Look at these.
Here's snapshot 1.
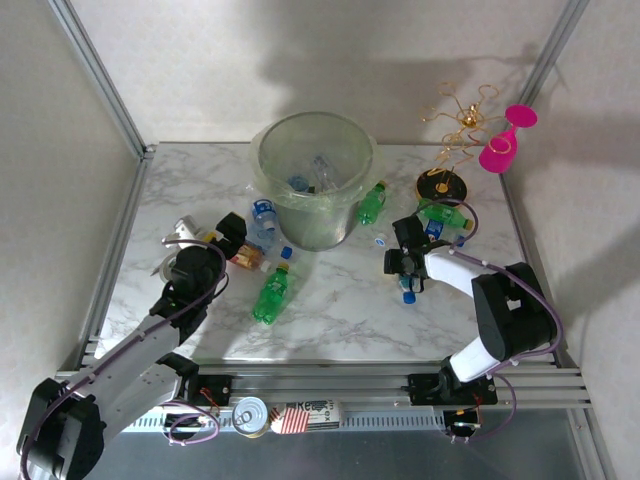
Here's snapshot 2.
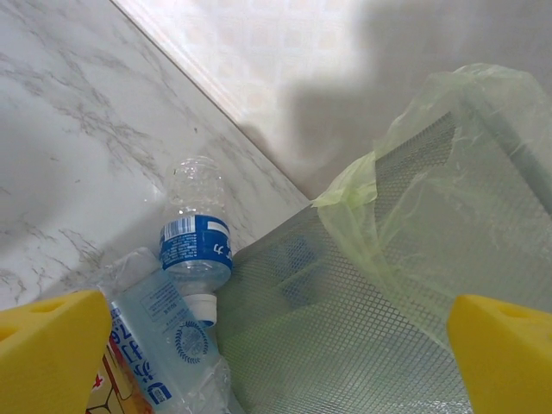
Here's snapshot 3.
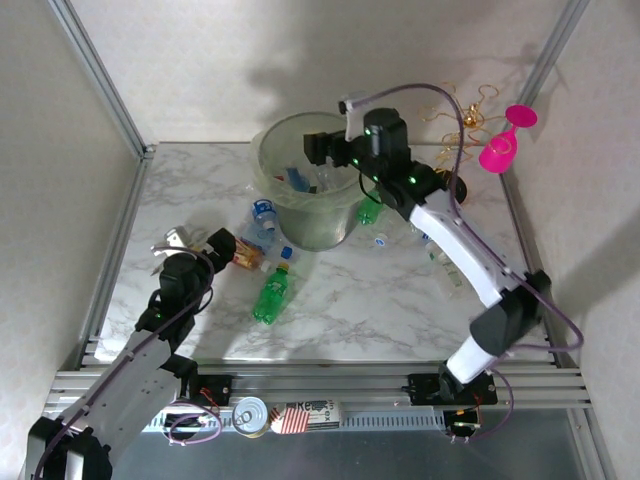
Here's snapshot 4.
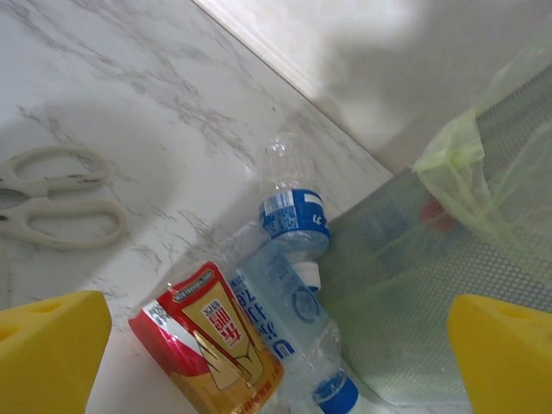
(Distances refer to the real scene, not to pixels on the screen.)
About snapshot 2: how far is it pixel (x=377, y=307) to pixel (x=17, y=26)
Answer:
15.8 inches
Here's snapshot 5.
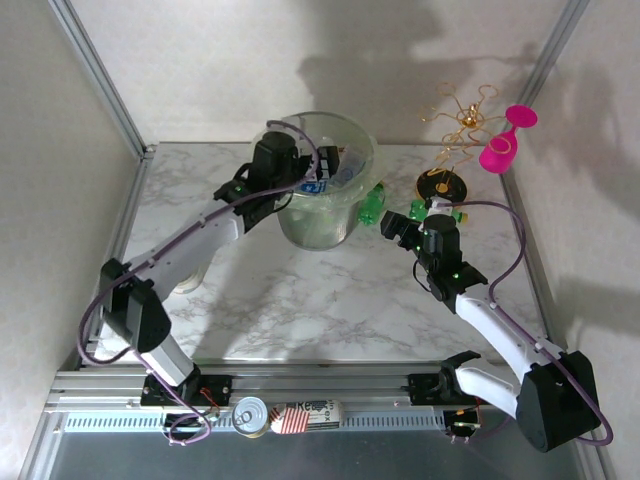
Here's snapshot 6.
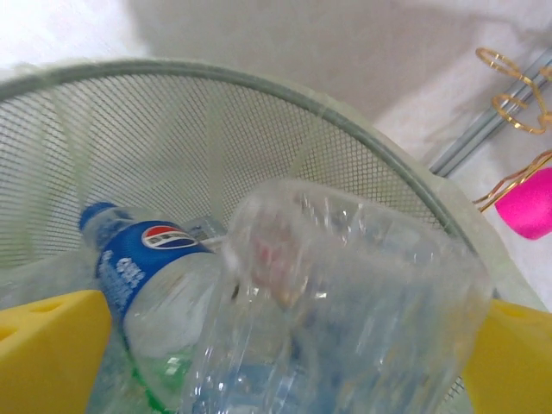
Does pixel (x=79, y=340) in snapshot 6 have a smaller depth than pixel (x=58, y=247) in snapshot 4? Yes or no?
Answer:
yes
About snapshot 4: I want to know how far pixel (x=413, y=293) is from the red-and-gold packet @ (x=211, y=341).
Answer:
6.0 inches
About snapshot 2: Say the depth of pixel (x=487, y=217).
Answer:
6.4 inches
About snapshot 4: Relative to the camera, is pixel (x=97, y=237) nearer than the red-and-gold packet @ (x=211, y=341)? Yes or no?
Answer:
no
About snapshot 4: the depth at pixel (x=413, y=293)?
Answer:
9.9 inches
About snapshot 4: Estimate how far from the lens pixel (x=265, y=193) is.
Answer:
12.9 inches
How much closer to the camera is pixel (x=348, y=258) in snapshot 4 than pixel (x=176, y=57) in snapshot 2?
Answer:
7.4 inches
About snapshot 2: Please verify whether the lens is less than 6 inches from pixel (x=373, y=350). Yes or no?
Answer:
no
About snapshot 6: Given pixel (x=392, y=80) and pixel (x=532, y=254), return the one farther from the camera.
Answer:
pixel (x=532, y=254)
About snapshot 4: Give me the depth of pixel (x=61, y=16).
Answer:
12.5 inches
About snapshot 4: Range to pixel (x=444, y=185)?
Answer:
9.1 inches
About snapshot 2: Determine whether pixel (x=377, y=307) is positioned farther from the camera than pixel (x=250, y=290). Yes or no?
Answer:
no
